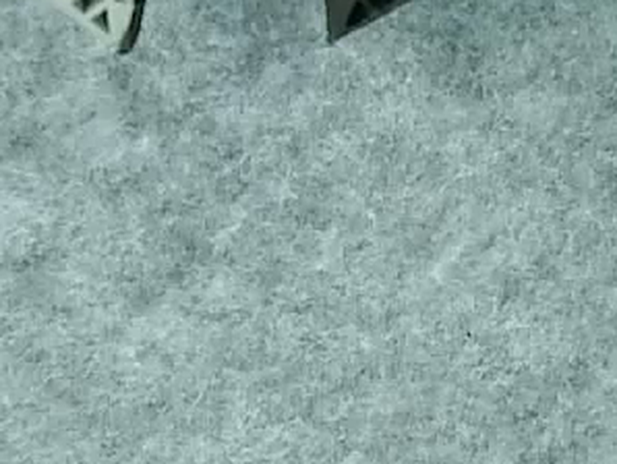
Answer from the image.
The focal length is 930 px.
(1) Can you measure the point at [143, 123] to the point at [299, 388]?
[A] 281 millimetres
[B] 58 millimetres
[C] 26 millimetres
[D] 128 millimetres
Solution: B
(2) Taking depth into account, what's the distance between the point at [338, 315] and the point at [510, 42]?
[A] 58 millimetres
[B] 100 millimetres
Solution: A
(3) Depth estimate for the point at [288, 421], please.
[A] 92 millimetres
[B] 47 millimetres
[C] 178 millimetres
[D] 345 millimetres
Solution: C
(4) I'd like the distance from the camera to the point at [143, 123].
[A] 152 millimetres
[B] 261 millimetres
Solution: A
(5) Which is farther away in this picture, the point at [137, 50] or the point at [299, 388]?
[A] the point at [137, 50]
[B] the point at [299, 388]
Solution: B
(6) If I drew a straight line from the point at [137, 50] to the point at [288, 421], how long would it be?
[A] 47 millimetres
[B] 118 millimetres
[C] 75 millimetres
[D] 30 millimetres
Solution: C
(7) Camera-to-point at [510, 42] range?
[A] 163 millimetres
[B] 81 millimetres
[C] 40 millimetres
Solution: A
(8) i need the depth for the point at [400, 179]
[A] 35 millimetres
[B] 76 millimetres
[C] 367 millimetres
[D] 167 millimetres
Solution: D
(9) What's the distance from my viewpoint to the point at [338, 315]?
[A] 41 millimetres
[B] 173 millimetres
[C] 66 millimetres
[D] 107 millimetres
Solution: B
